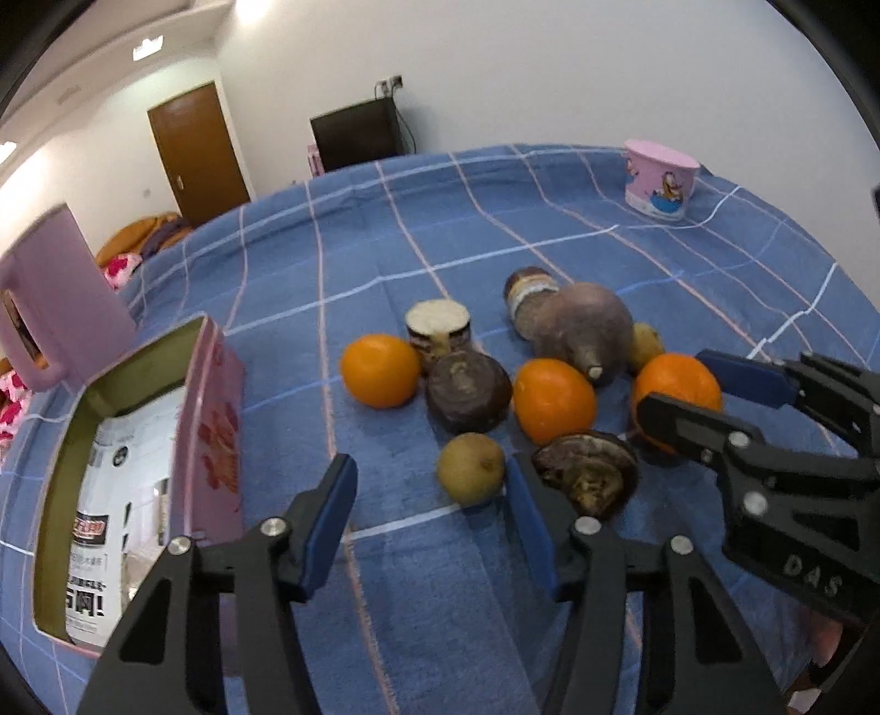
**Please report the distance between the lens and the small yellow-green fruit. Answer in cm.**
11.2

**Tell me the width of the small yellow-green fruit in the real world. Answer in cm.**
2.5

